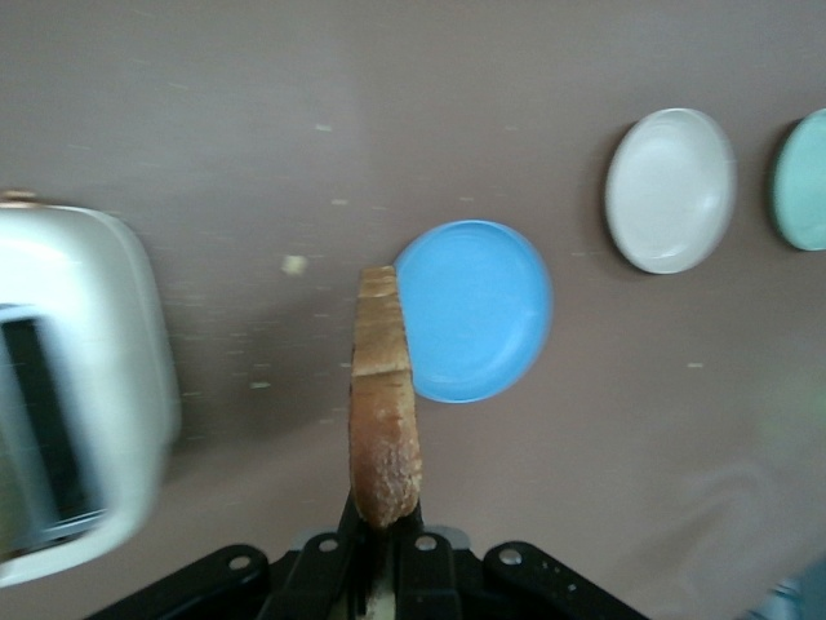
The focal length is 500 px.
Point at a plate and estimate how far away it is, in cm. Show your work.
Location: (474, 280)
Opposite edges: (464, 221), (492, 396)
Size in pixels = sqrt((492 - 464)**2 + (396 - 221)**2) = 177 px
True size ~ 19.8 cm
Distance = focal length * true size / size in pixels = 500 * 19.8 / 177 = 55.9 cm
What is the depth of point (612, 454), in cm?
68.0
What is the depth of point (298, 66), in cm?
45.1
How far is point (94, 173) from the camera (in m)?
0.409
